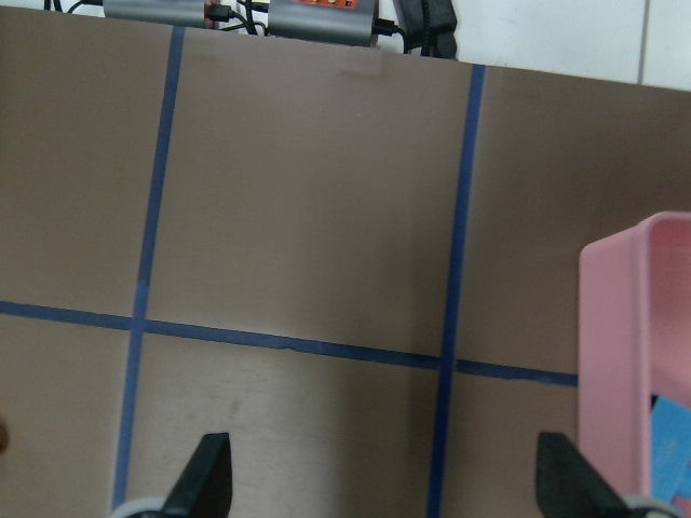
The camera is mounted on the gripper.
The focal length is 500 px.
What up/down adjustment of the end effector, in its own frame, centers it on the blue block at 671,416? Down 8.2cm.
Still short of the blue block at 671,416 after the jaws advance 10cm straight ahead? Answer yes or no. Yes.
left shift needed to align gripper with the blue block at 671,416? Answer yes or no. No.
